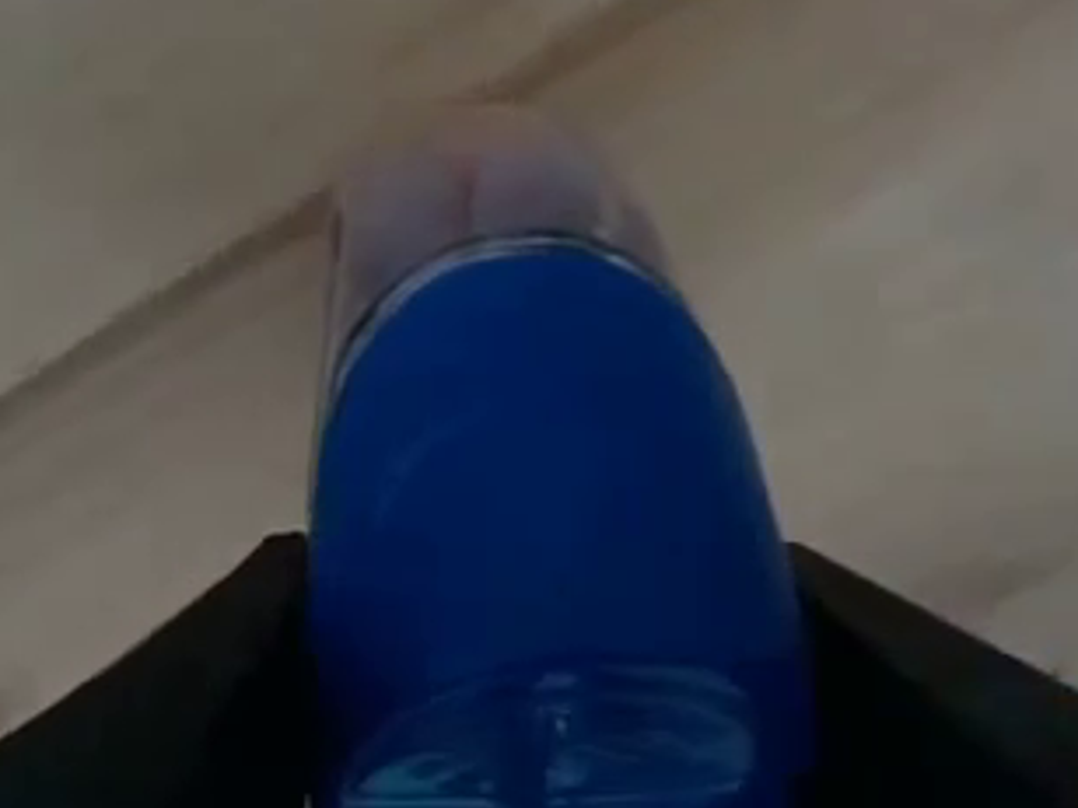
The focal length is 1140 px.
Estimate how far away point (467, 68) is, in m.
0.150
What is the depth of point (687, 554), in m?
0.082
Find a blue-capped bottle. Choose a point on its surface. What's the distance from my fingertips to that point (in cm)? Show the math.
Where the fingertips would meet: at (542, 597), depth ~ 11.0 cm
Blue-capped bottle: at (551, 610), depth ~ 7.9 cm
Ahead = object depth - fingertip depth = 7.9 - 11.0 = -3.1 cm
Right of the fingertips ~ -0.2 cm
Down from the fingertips ~ -0.4 cm
Distance = sqrt(ahead**2 + right**2 + down**2) = sqrt((-3.1)**2 + (-0.2)**2 + (-0.4)**2) = 3.1 cm
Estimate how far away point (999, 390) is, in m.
0.191
